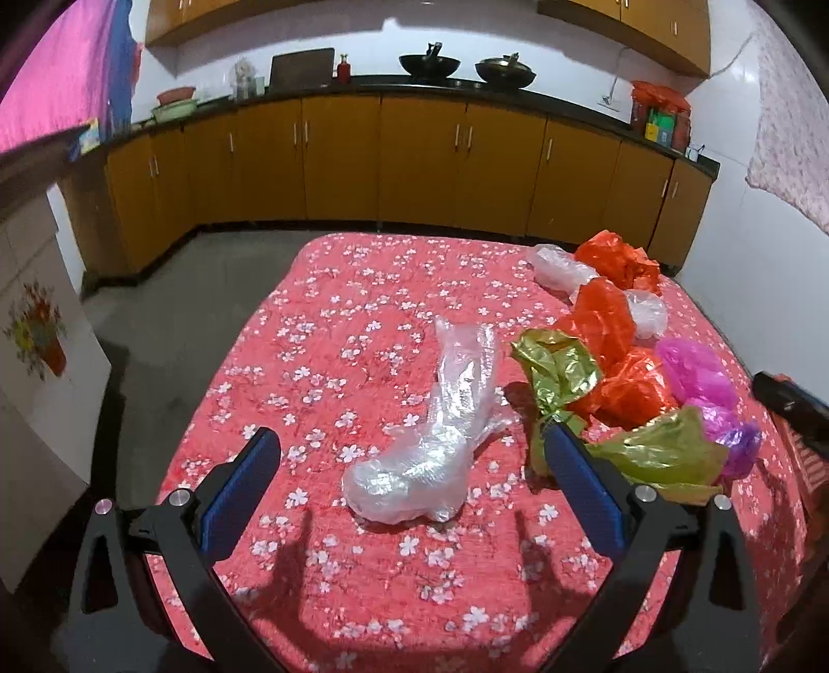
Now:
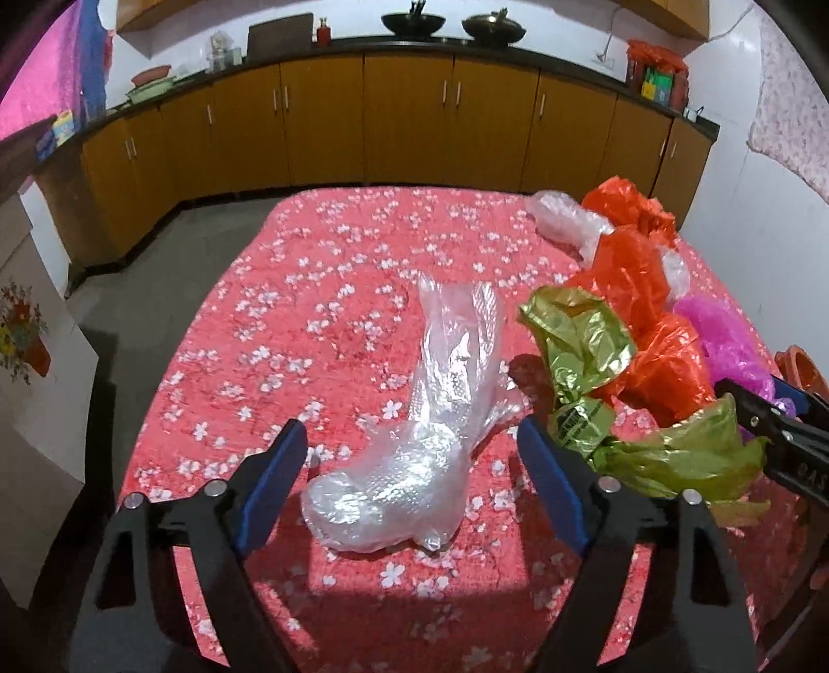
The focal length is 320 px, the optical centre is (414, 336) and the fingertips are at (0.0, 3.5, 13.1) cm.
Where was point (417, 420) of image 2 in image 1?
[434, 422]
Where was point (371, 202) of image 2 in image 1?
[391, 249]
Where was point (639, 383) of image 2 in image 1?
[612, 403]
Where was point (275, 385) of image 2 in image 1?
[316, 398]
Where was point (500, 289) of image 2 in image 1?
[500, 330]
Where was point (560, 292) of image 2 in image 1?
[543, 333]
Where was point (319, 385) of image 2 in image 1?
[352, 400]
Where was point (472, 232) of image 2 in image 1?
[478, 280]
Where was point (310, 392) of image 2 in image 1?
[345, 404]
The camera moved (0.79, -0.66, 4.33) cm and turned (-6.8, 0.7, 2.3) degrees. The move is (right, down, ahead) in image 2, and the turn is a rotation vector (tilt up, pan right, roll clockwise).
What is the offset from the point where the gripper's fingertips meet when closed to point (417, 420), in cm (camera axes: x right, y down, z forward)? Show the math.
In image 1: (434, 422)
Lens distortion: small
Corrected for the turn = (434, 422) rotated by (6.8, -0.7, -2.3) degrees = (432, 382)
Shift in y = 382 - 420 = -38 px
Pixels from centre = 382 - 336 = 46 px
Depth = (focal length · move down - pixels from centre · move ahead) / shift = (320 · (-0.66) - 46 · 4.33) / (-38) = (-211.2 - 199.18) / (-38) = -410.38 / (-38) = 10.8 cm
Right of the camera = (x - centre x) · depth / focal length = (417 - 414) · 10.8 / 320 = 0.1 cm
Down from the camera = (y - centre y) · depth / focal length = (420 - 336) · 10.8 / 320 = 2.8 cm
Offset = (right, down, depth) - fingertips = (0.1, 2.8, 10.8) - (0.0, 3.5, 13.1) = (0.1, -0.7, -2.3) cm
Is that point where the fingertips would close? maybe
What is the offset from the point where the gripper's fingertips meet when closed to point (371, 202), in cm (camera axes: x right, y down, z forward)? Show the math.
In image 1: (391, 249)
Lens distortion: too large to triangulate
Depth by eye ≈ 29.7 cm
Right of the camera ≈ -4.3 cm
Down from the camera ≈ -13.3 cm
Offset = (right, down, depth) - fingertips = (-4.3, -13.3, 29.7) - (0.0, 3.5, 13.1) = (-4.3, -16.8, 16.6) cm
Is that point where the fingertips would close? no
